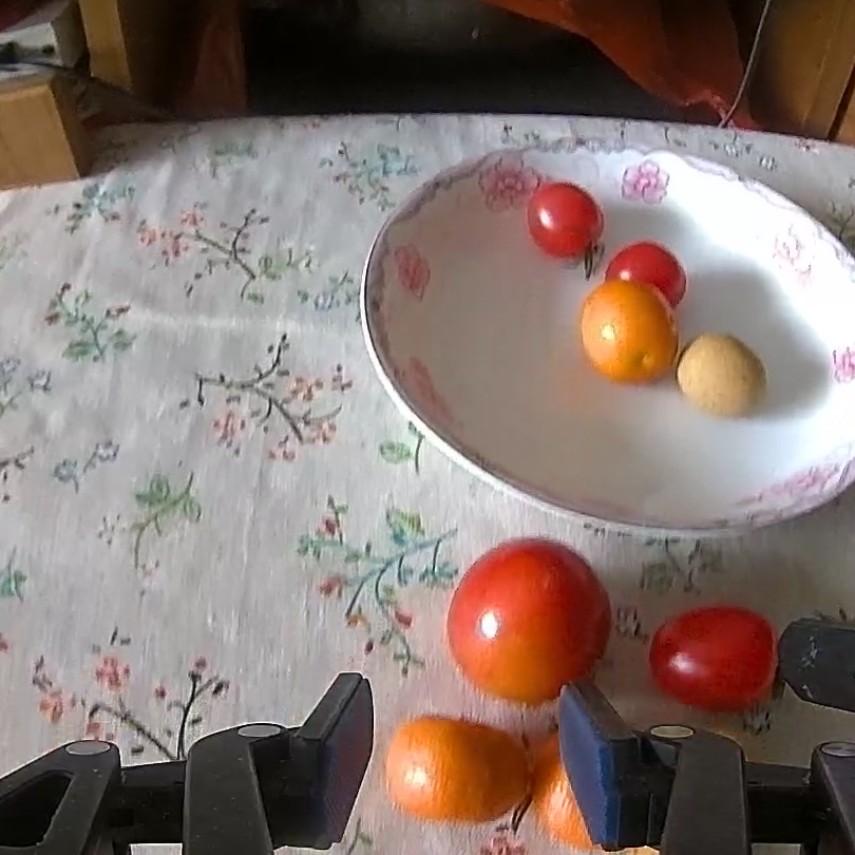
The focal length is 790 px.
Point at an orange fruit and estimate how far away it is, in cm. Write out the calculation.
Pixel: (454, 768)
Edge pixels: (385, 766), (530, 775)
Apparent span = √((530 - 385)² + (775 - 766)²) = 145 px
Actual span ≈ 3.5 cm
Depth = focal length · actual span / apparent span = 790 · 3.5 / 145 = 19.1 cm
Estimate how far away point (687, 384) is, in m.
0.25
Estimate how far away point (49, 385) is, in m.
0.26
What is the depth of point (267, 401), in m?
0.26
